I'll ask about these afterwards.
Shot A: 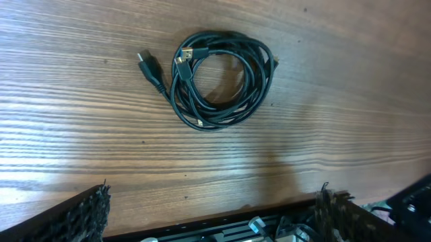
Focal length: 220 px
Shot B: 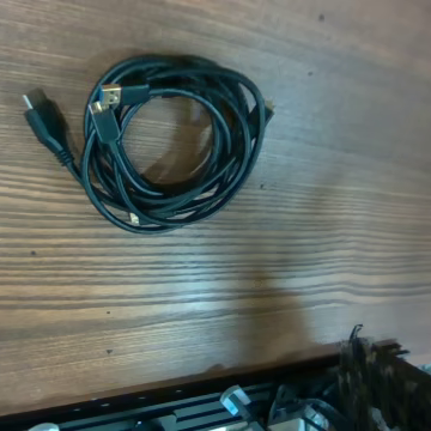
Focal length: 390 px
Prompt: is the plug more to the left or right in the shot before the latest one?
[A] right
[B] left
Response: B

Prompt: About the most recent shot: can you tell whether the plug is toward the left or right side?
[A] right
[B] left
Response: B

